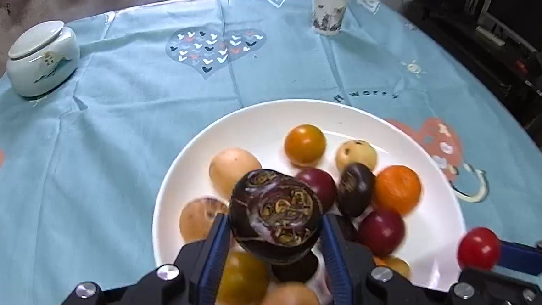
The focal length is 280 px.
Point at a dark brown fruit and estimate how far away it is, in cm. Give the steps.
Position in the image: (275, 209)
Edge pixels: (230, 202), (319, 233)
Size in the image = sqrt((319 - 230)^2 + (233 - 202)^2) = 94 px
Physical size ≈ 4.0 cm
Depth = focal length * physical size / size in the image = 280 * 4.0 / 94 = 11.9 cm
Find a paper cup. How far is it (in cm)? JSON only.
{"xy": [328, 0], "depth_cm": 43.2}
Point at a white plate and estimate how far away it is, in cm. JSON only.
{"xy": [257, 128], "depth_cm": 27.3}
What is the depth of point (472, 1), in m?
1.065
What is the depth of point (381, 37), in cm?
49.0
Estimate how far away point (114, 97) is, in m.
0.326
